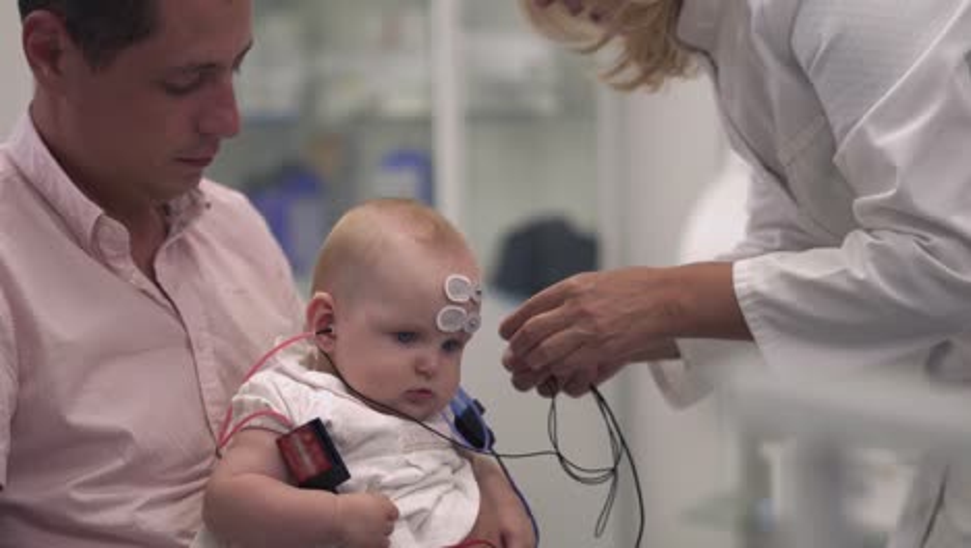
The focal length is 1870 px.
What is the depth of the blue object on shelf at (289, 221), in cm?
407.0
